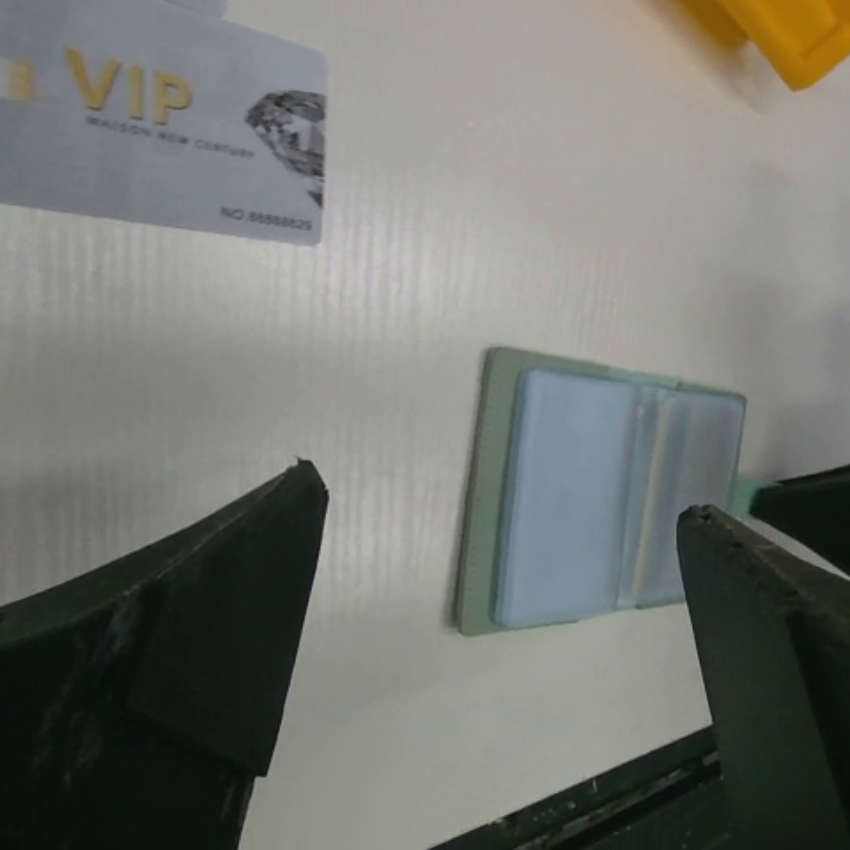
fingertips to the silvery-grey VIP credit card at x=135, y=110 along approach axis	0.086 meters
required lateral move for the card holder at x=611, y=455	Right
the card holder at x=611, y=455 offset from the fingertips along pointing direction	0.091 meters
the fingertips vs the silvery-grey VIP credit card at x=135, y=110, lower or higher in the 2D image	Lower
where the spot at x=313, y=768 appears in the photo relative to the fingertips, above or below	Below
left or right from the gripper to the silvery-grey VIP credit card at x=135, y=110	Left
